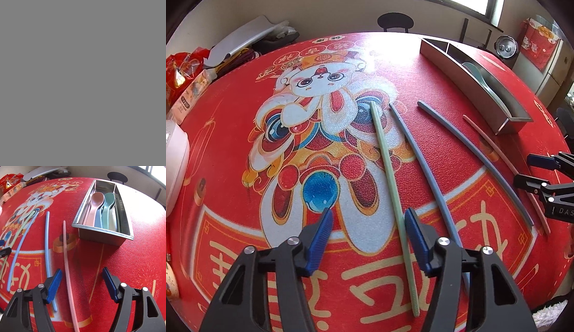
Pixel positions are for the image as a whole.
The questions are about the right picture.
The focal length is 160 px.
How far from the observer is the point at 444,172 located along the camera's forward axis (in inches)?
5.78

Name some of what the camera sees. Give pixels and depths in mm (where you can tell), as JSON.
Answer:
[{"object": "white container", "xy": [172, 163]}, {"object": "steel pot", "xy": [506, 46]}, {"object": "black chair", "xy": [395, 21]}, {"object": "green chopstick", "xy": [387, 166], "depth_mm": 144}]

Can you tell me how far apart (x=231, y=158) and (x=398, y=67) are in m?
0.307

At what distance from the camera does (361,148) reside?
159 millimetres

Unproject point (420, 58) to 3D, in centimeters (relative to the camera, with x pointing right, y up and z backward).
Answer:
(11.2, 23.6, -27.9)

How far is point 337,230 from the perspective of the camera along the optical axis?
0.397 feet

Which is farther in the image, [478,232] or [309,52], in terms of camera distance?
[309,52]

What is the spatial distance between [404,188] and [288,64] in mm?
368

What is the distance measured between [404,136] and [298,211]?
0.129m

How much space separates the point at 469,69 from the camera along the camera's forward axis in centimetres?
22.7

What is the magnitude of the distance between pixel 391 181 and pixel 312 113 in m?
0.130

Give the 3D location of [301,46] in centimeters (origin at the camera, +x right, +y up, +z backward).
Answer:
(-20.1, 35.6, -34.2)

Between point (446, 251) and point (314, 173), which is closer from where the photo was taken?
point (446, 251)

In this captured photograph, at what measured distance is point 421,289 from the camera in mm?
95

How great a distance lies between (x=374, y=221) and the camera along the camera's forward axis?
125mm

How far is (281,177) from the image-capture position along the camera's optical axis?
0.143 m

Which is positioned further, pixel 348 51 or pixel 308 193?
pixel 348 51

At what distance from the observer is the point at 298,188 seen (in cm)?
13.8
